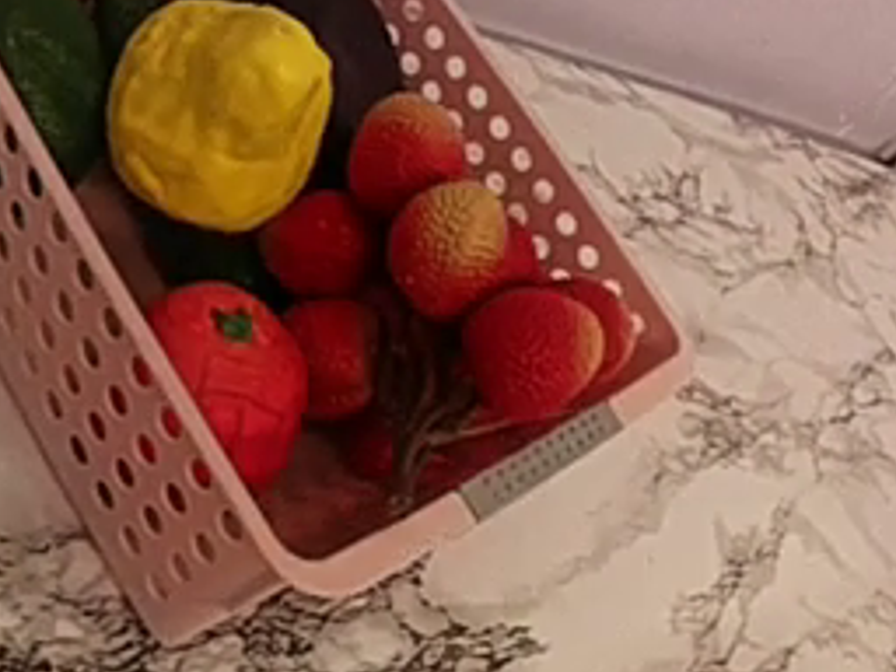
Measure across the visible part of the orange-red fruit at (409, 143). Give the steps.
Physical span ≈ 3.7 cm
Endpoints: (347, 179), (454, 119)
Apparent span = sqrt((454 - 347)^2 + (179 - 119)^2) = 123 px
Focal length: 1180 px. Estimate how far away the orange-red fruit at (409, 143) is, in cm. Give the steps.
Depth = focal length * physical span / apparent span = 1180 * 3.7 / 123 = 35.5 cm
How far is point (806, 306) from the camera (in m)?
0.644
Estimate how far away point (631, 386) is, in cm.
37.3
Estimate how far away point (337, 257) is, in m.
0.364
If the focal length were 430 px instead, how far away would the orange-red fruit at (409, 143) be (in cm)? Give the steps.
Depth = focal length * physical span / apparent span = 430 * 3.7 / 123 = 12.9 cm
